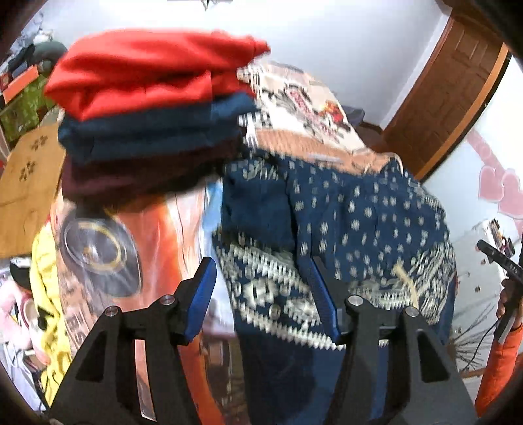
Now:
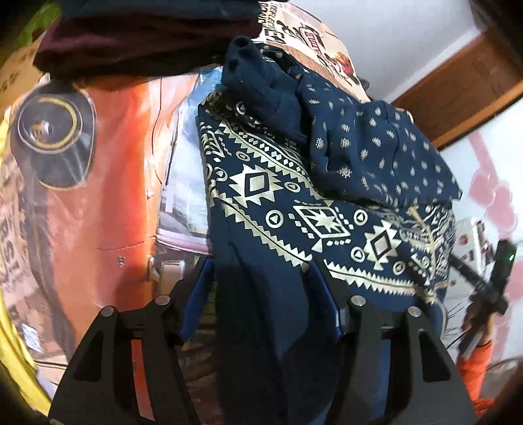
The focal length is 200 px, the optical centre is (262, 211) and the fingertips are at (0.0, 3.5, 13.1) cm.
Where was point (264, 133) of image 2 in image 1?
[263, 245]
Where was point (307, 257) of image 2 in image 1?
[298, 334]
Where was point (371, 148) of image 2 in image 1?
[351, 233]
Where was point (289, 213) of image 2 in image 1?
[284, 307]
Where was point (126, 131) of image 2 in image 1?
[161, 251]
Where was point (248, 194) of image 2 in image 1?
[256, 301]
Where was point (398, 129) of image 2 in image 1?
[376, 203]
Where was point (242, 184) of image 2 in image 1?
[251, 294]
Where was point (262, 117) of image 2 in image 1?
[259, 238]
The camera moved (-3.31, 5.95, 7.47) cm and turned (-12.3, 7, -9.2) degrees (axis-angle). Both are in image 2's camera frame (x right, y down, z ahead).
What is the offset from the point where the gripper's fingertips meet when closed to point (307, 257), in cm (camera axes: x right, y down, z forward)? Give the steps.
In image 1: (298, 334)
Lens distortion: noticeable, but triangulation still works here
Corrected for the turn = (298, 334) rotated by (12.3, -7, 9.2) degrees = (256, 282)
Disparity in x = 256 - 307 = -51 px
Pixels from centre = 256 - 262 = -6 px
Depth = (focal length * move right - pixels from centre * move ahead) / disparity = (200 * (-3.31) - (-6) * 7.47) / (-51) = (-662 - (-44.82)) / (-51) = -617.18 / (-51) = 12.1 cm
Right of the camera ~ 2.9 cm
Down from the camera ~ 2.9 cm
Offset = (right, down, depth) - fingertips = (2.9, 2.9, 12.1) - (0.0, 3.5, 13.1) = (2.9, -0.6, -1.0) cm
If I closed now, would that point be between the fingertips? maybe
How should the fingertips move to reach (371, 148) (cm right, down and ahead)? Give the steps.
In image 1: (351, 233)
Lens distortion: too large to triangulate
Depth by eye ~ 18.1 cm
Right of the camera ~ 11.5 cm
Down from the camera ~ -6.6 cm
Offset = (right, down, depth) - fingertips = (11.5, -6.6, 18.1) - (0.0, 3.5, 13.1) = (11.5, -10.1, 5.0) cm
If I closed now, would that point be between the fingertips? no
